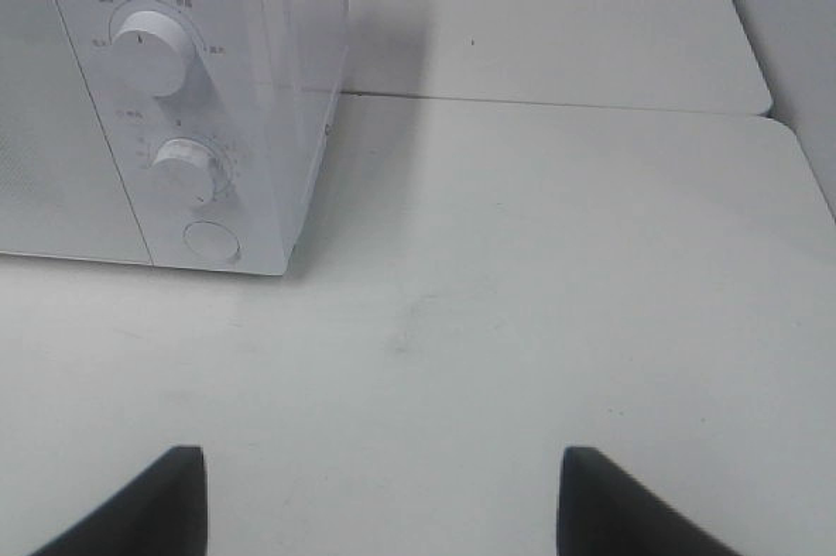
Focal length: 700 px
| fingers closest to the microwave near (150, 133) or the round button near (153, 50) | round button |
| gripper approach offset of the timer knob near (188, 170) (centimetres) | 29.7 |
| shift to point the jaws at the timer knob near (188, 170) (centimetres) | left by 10.3; up by 0.6 |
